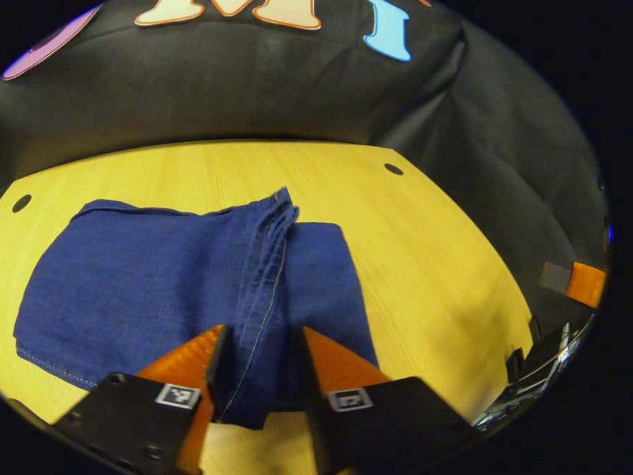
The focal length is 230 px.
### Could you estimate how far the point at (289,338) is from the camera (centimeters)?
Its depth is about 15.9 cm.

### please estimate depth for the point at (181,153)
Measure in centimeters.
34.0 cm from the camera.

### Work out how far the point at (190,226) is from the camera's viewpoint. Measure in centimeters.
It's 20.2 cm away.

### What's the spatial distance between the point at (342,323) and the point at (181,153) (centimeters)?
Straight line: 40.5 cm.

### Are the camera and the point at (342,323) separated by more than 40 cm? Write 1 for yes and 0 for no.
0

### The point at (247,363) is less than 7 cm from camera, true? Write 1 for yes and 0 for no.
0

